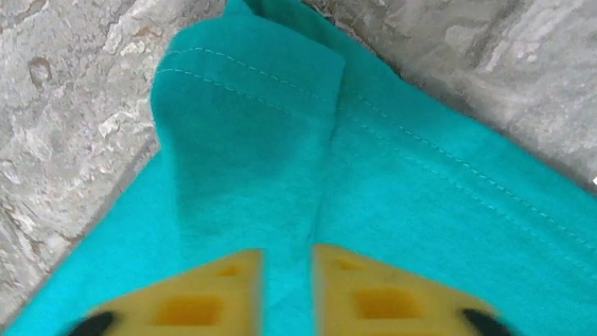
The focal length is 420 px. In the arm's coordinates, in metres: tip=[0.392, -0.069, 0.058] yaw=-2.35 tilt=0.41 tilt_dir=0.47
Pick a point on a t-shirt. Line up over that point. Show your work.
T-shirt: at (294, 161)
Where the gripper would land: (329, 197)
Gap right in the image ≈ -0.006 m
Gap up in the image ≈ 0.017 m
Image right, in the arm's axes = (cos(yaw), sin(yaw)) = (cos(-2.35), sin(-2.35)) = (-0.703, -0.711)
Image up, in the arm's axes = (-sin(yaw), cos(yaw)) = (0.711, -0.703)
Move = gap right × image right + gap up × image up = -0.006 × (-0.703, -0.711) + 0.017 × (0.711, -0.703) = (0.016, -0.008) m
Target = tip + move = (0.392, -0.069) + (0.016, -0.008) = (0.408, -0.077) m
Distance to move = √(0.016² + (-0.008)²) = 0.018 m
Lined up already (within 0.02 m)? 0.018 < 0.02, so yes
